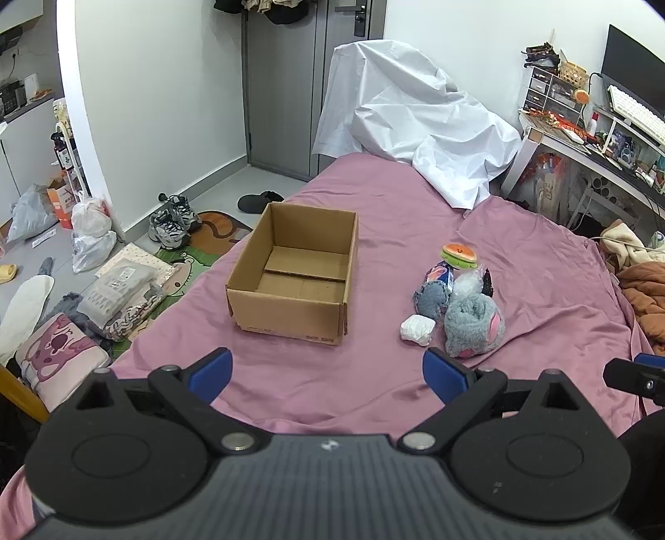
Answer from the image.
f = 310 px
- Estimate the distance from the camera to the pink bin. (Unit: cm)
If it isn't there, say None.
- None
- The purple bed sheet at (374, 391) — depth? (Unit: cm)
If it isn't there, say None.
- 38.4 centimetres.
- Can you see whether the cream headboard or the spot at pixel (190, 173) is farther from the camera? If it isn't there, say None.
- None
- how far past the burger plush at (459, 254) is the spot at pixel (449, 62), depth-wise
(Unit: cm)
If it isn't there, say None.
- 48.8 centimetres.
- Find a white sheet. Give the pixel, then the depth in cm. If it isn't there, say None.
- (416, 137), 87.2 centimetres
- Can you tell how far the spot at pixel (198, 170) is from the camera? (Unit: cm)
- 148.8 centimetres.
